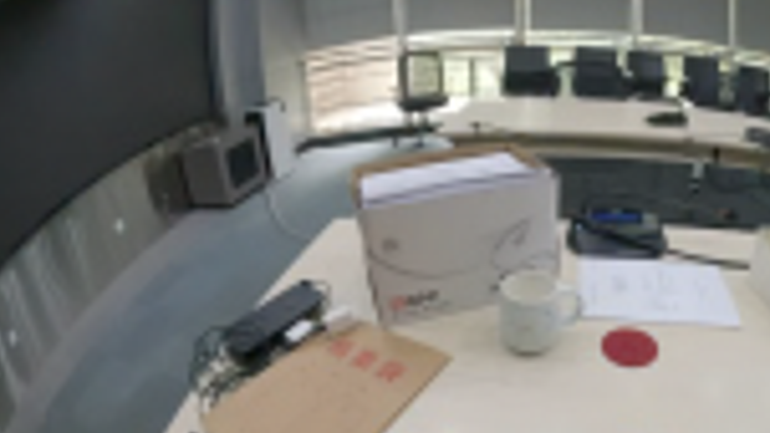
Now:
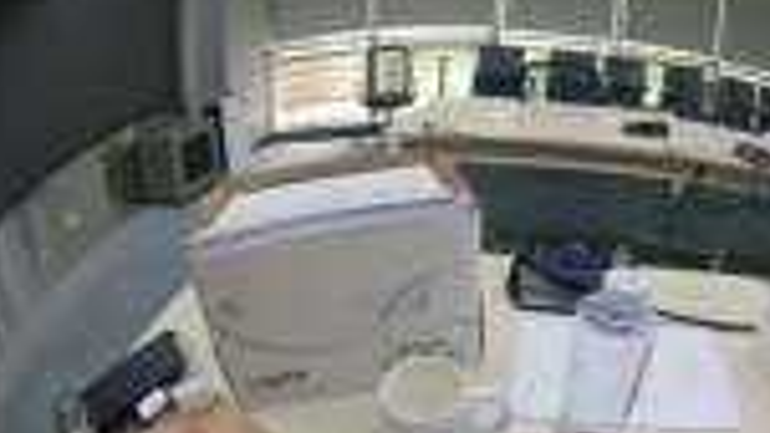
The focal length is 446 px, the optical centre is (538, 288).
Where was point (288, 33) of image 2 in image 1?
[318, 42]
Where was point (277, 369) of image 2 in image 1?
[417, 290]
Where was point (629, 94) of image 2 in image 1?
[651, 86]
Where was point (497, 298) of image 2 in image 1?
[559, 248]
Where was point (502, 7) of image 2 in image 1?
[524, 9]
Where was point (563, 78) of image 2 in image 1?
[587, 75]
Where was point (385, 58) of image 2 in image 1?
[416, 63]
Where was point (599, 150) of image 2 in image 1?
[625, 139]
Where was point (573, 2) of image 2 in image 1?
[591, 1]
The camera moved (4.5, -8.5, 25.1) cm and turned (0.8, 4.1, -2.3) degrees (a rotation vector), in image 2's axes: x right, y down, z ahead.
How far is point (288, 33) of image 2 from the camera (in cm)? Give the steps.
In image 1: (318, 42)
Lens distortion: too large to triangulate
Estimated depth ≈ 375.3 cm
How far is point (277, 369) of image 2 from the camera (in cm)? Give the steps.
In image 1: (417, 290)
Lens distortion: too large to triangulate
Estimated depth ≈ 42.7 cm
